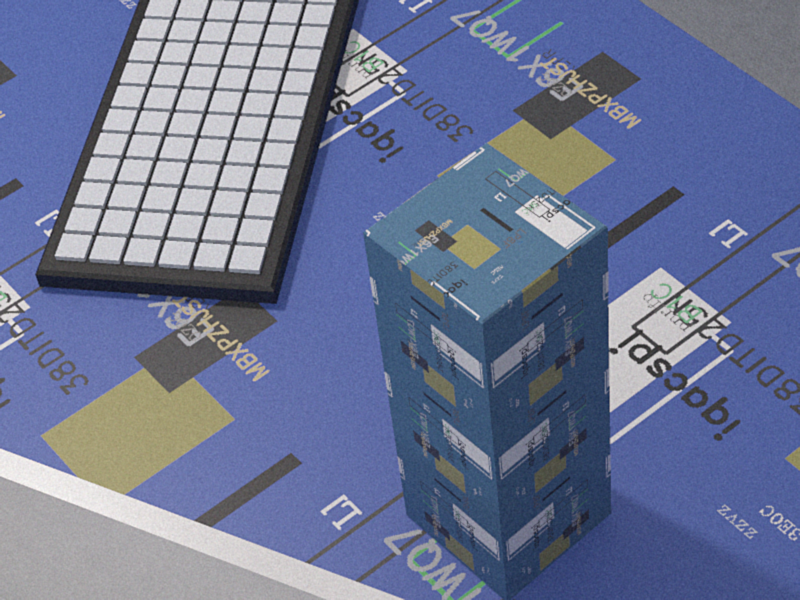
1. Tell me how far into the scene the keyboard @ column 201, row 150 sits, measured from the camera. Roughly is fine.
42 inches.
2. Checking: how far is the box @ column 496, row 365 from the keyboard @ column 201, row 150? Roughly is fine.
14 inches.
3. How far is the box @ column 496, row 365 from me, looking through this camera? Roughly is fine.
30 inches.
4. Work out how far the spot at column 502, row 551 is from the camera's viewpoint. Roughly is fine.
34 inches.
